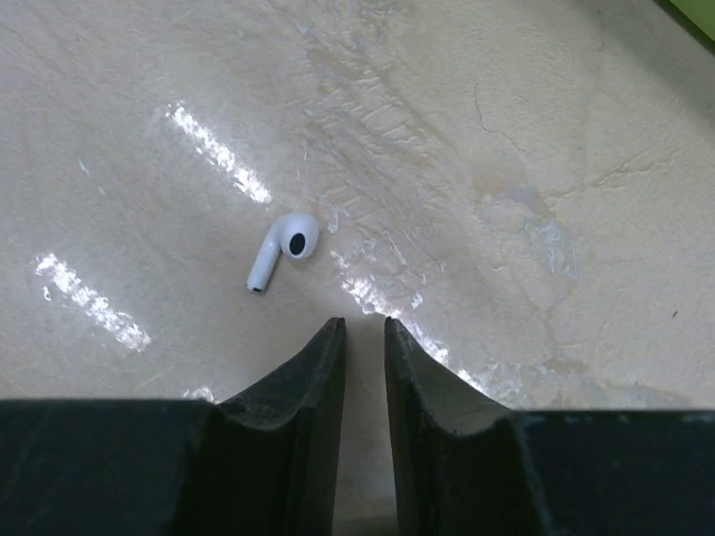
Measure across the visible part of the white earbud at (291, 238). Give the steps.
True size ≈ 2.7 cm
Opposite edges: (252, 268), (317, 220)
Apparent size = √((317 - 252)² + (268 - 220)²) = 81 px
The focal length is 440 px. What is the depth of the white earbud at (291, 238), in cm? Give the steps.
Distance from the camera = focal length · true size / apparent size = 440 · 2.7 / 81 = 14.7 cm
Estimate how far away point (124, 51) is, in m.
0.145
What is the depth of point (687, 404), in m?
0.174
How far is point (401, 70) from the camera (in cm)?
15.9
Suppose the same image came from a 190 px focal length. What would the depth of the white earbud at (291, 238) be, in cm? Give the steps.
Distance from the camera = focal length · true size / apparent size = 190 · 2.7 / 81 = 6.3 cm
